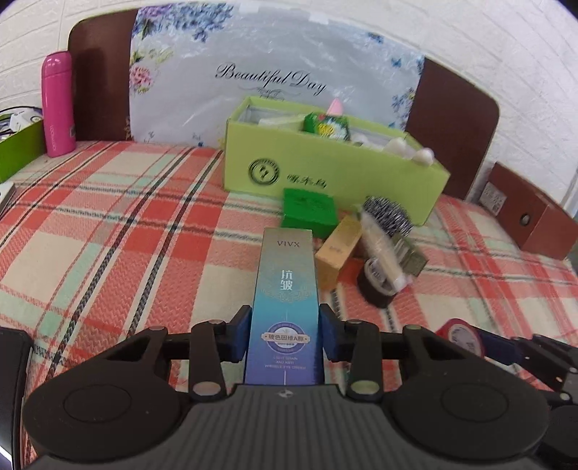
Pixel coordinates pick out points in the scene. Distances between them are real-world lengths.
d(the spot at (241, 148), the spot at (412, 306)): 0.240 m
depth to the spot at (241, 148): 0.277 m
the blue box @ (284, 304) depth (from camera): 0.135 m
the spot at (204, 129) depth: 0.410 m
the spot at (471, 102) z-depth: 0.361 m
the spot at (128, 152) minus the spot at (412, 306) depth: 0.128 m
